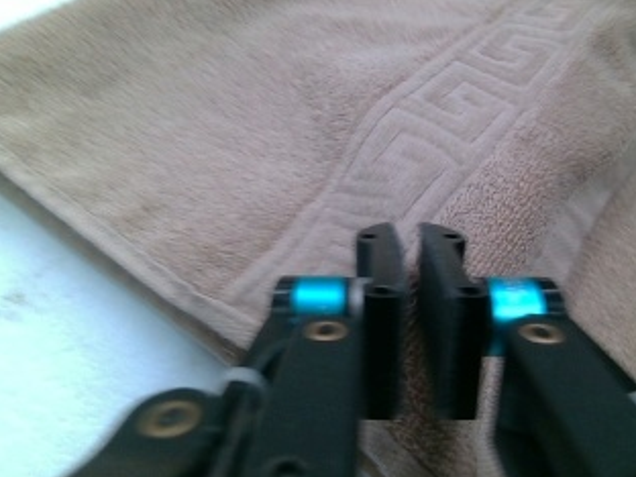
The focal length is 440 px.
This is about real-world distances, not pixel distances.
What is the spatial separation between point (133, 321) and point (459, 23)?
0.199 m

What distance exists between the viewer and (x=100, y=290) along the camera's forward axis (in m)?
0.158

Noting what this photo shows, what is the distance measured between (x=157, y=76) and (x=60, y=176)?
0.064 metres

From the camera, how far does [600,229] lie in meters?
0.171

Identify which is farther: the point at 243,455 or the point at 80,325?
the point at 80,325

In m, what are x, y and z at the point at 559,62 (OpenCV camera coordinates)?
(0.105, -0.077, 0.183)

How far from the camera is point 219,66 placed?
20.8 centimetres

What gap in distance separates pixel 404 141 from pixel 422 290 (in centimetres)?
8.9

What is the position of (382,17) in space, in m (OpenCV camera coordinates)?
(0.033, -0.113, 0.223)

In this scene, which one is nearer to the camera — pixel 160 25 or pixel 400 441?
pixel 400 441

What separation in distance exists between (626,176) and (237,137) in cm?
16.5

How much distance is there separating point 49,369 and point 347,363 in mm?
121

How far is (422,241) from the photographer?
0.099 m

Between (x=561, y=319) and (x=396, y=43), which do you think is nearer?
(x=561, y=319)

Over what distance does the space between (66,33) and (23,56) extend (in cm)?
2.0

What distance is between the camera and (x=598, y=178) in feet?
0.537

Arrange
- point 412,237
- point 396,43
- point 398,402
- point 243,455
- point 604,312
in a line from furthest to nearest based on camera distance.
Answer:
point 396,43
point 604,312
point 412,237
point 398,402
point 243,455

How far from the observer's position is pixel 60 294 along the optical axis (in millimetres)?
158

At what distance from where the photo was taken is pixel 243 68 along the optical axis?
20.8 centimetres

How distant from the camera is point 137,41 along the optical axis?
8.20 inches

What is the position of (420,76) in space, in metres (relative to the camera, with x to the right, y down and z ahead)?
(0.046, -0.071, 0.191)

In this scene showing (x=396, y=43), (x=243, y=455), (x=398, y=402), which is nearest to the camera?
(x=243, y=455)

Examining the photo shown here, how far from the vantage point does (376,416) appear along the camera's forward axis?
8.3 centimetres
